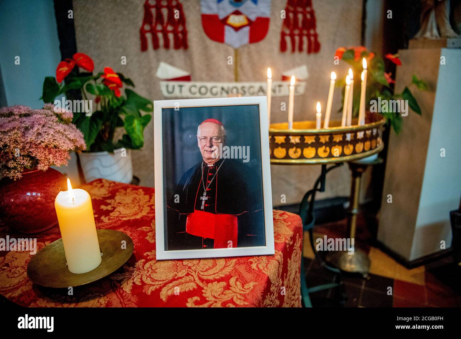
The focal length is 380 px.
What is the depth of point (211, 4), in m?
1.662
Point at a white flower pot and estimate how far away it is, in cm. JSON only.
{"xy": [107, 165], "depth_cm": 118.1}
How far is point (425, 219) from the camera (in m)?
1.670
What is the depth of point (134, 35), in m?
1.606
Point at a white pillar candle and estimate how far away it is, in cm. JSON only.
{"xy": [77, 229], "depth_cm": 64.2}
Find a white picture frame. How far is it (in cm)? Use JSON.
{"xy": [160, 179], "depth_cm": 72.2}
